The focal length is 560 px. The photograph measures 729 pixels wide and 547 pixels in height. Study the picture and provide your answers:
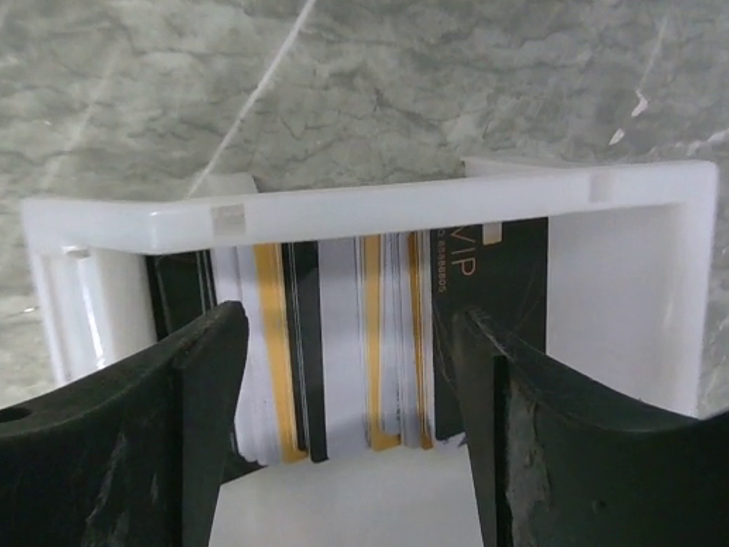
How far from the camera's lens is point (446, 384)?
0.672 feet

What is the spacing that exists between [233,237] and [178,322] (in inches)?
2.97

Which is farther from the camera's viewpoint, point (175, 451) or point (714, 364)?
point (714, 364)

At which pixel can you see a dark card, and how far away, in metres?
(466, 265), 0.194 metres

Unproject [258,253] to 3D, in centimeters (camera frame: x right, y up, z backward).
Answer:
(-3.4, 0.7, -17.8)

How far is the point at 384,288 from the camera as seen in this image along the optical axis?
0.19 meters

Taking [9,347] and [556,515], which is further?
[9,347]

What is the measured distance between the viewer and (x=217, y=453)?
0.412 feet

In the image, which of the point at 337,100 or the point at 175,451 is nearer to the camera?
the point at 175,451

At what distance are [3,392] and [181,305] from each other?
72mm

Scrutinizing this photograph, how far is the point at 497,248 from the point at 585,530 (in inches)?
5.52

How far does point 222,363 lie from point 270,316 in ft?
0.18

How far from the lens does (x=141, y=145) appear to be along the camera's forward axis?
0.595 ft

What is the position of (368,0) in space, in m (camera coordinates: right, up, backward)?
(0.001, 0.093, -0.185)

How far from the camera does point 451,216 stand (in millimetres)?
127

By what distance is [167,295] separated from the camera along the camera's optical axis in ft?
0.59

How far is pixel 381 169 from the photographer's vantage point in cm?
20.1

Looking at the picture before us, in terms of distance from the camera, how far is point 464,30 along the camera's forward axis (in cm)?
19.4

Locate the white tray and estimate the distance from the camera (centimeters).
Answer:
[374,210], 12.3 centimeters
